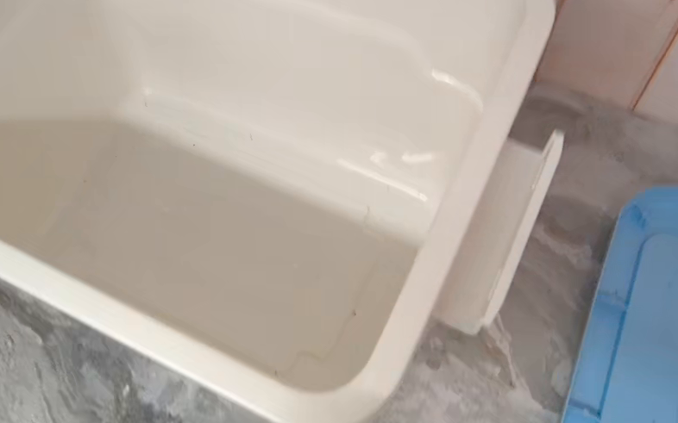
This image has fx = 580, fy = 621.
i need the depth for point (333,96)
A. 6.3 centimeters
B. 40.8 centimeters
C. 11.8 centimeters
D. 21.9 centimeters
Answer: B
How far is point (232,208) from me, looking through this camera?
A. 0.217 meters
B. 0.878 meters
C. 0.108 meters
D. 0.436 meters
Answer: D
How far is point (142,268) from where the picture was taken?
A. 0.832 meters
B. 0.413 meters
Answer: B
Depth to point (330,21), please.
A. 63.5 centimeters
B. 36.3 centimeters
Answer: B
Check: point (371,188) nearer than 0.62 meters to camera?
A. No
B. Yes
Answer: B
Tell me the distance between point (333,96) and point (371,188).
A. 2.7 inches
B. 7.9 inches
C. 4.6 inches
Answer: A
